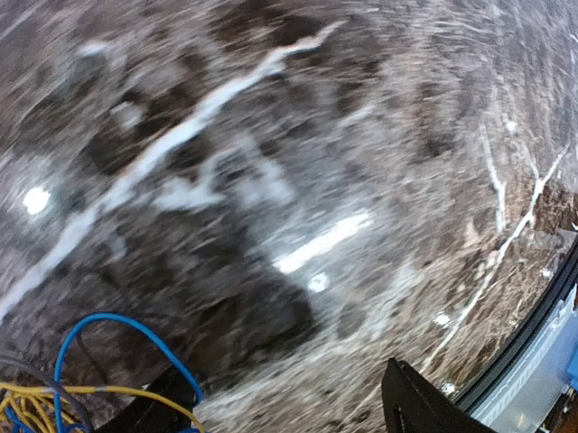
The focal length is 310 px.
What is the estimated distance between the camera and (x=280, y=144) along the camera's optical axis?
0.327ft

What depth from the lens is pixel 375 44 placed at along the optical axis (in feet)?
0.352

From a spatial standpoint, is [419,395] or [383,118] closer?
[419,395]

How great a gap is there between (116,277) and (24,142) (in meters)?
0.051

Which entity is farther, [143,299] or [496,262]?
[496,262]

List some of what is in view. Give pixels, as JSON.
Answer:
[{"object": "blue cable", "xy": [101, 316]}, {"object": "yellow cable", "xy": [70, 390]}]

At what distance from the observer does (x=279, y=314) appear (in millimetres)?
109

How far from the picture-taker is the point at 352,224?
11.5 cm

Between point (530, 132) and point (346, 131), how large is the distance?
16.6 cm

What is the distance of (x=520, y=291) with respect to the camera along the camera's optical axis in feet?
0.621

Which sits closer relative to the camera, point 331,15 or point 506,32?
point 331,15

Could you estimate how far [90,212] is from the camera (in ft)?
0.264

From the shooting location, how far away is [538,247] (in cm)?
19.3

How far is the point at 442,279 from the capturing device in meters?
0.142

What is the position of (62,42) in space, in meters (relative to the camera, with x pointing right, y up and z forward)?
(-0.067, 0.054, 0.068)

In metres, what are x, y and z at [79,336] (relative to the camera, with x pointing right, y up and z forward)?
(-0.068, -0.040, 0.083)

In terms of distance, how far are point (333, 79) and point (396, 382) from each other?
0.335ft

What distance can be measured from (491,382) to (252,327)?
9.57 inches
